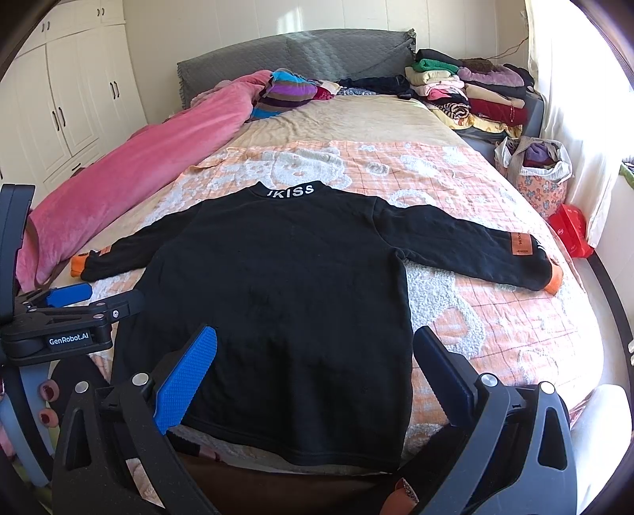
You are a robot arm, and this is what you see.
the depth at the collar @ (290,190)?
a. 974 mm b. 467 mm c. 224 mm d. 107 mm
b
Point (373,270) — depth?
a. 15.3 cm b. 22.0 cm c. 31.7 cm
c
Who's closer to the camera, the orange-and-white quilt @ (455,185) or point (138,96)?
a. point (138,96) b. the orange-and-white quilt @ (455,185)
b
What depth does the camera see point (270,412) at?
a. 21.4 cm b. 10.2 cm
a
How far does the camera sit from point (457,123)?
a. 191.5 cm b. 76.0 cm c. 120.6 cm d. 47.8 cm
c
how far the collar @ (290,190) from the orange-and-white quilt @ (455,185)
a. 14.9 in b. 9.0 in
a
